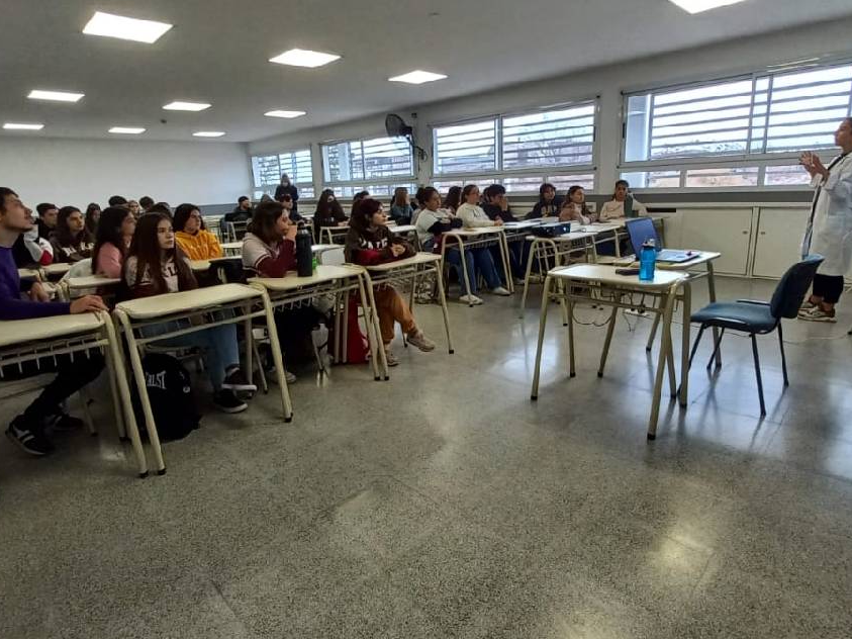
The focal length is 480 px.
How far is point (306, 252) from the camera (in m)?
2.781
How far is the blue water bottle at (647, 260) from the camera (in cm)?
229.1
